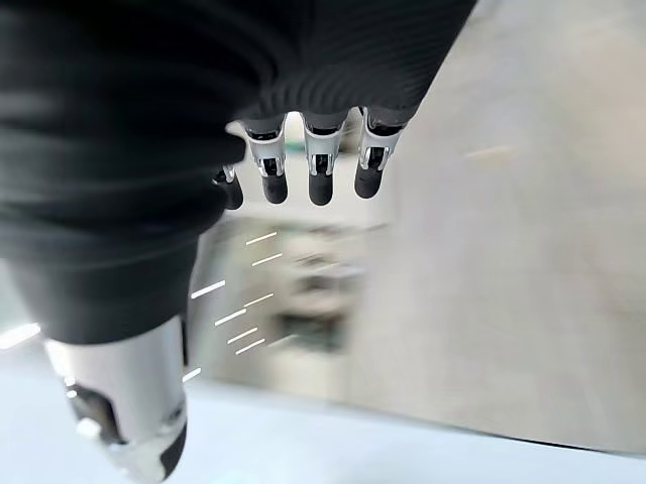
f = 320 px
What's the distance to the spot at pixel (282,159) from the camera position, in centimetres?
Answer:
19.9cm
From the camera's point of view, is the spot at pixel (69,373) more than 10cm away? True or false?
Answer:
False
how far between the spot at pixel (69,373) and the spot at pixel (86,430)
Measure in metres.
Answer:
0.022m
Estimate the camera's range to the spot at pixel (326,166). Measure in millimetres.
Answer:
189mm
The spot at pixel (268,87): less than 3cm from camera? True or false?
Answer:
False
